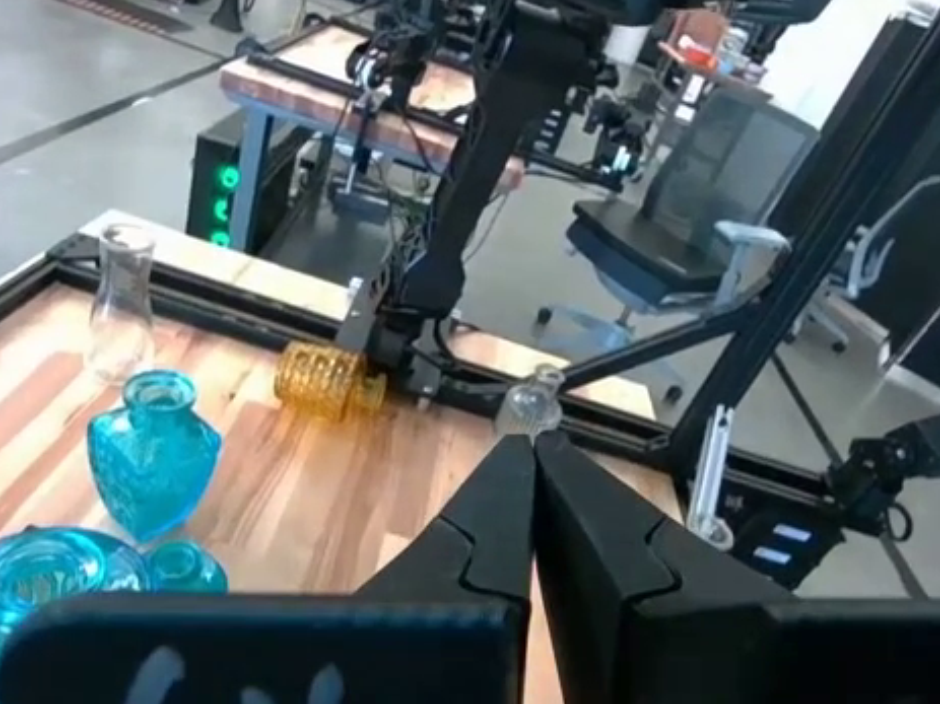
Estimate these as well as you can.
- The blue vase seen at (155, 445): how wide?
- 8.4 centimetres.
